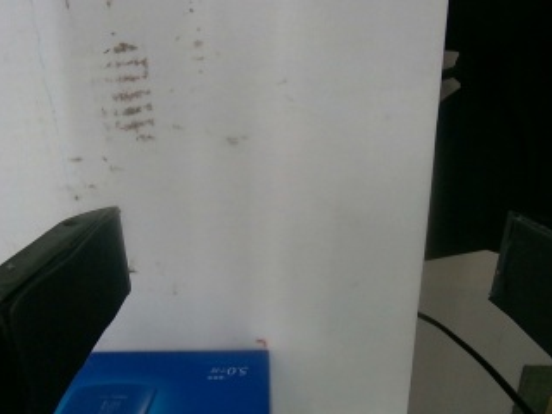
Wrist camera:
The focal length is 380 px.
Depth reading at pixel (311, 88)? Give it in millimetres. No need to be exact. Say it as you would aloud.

Two hundred eighty-seven millimetres

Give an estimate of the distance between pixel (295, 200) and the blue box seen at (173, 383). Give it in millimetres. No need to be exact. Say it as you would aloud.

One hundred eighty-two millimetres

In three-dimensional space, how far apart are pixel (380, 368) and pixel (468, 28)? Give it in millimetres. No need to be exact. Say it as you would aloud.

Three hundred eighty-two millimetres

